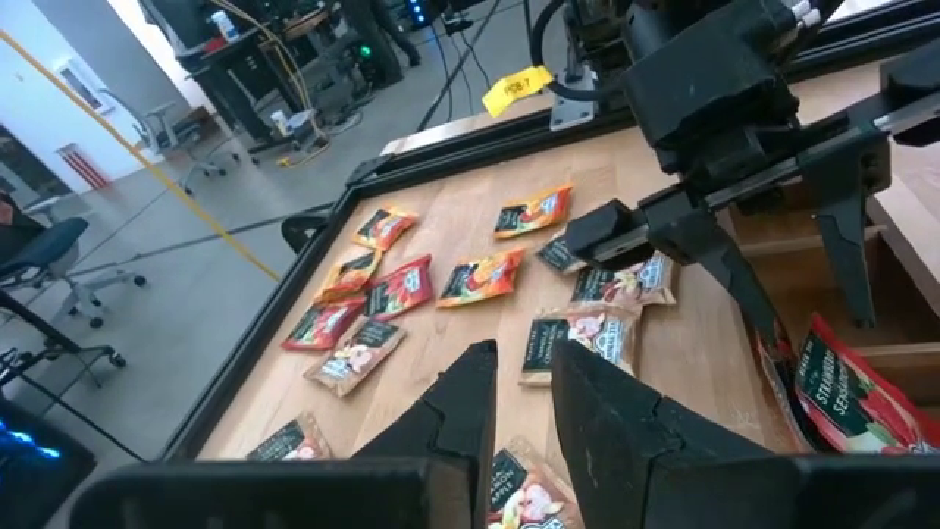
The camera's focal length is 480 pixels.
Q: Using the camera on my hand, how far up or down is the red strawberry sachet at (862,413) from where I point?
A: Down 2.2 in.
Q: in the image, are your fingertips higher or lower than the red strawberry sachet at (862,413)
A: Higher.
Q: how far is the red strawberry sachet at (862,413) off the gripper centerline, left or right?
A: Right 5.3 in.
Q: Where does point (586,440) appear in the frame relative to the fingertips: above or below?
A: Below.
